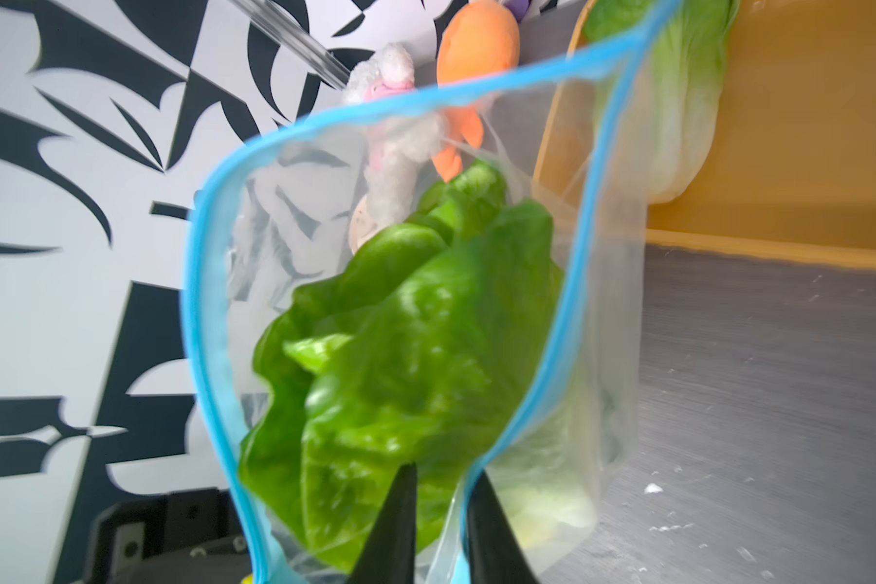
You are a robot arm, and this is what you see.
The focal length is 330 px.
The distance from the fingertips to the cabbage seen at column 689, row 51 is 0.313 m.
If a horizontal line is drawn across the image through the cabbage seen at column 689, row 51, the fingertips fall below it.
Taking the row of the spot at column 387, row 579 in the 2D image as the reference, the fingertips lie above it.
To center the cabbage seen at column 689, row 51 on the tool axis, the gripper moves 0.173 m right and 0.129 m up.
